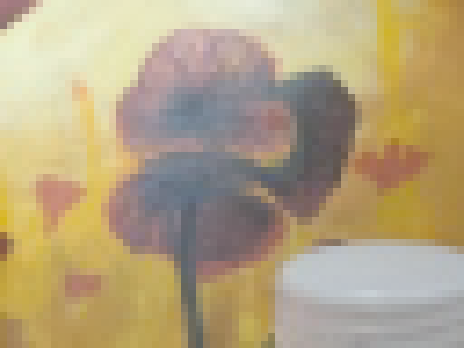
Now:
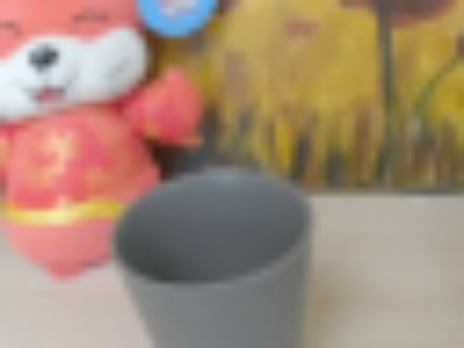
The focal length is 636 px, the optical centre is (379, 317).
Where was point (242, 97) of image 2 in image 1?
out of view
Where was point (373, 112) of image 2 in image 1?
out of view
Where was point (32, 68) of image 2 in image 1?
out of view
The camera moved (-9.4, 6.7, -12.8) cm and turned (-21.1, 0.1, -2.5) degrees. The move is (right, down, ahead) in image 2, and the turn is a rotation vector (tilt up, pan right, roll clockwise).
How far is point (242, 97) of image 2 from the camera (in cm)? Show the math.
In image 1: out of view, so can't triangulate
Estimated depth ≈ 41.8 cm
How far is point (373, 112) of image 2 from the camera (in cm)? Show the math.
In image 1: out of view, so can't triangulate
Estimated depth ≈ 43.1 cm
